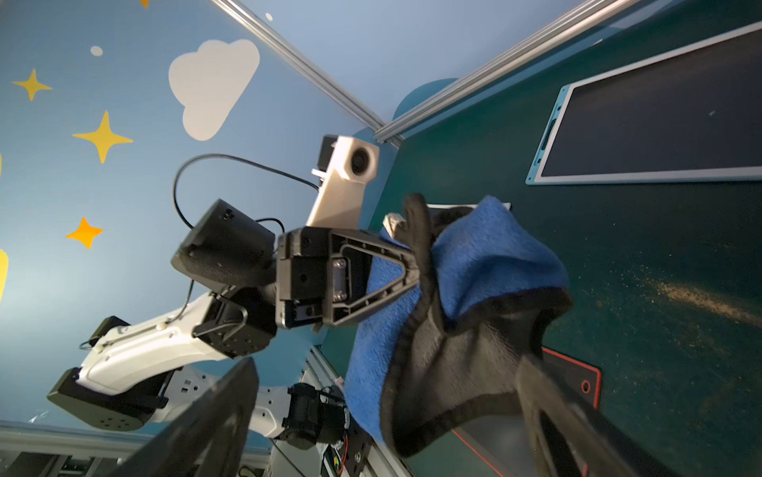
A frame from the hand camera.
After a 30 mm push forward along its pointing axis, is the end effector still shy of the blue cloth at (490, 260)? Answer yes or no.
yes
Which way is the blue cloth at (490, 260) from the gripper, left or right? Reply in plain English.
With the gripper as reference, the blue cloth at (490, 260) sits to the right.
vertical distance from gripper axis to the blue cloth at (490, 260) (tool frame)? Reply in plain English.
In the gripper frame, the blue cloth at (490, 260)'s up/down displacement from the approach line is 15 mm up.
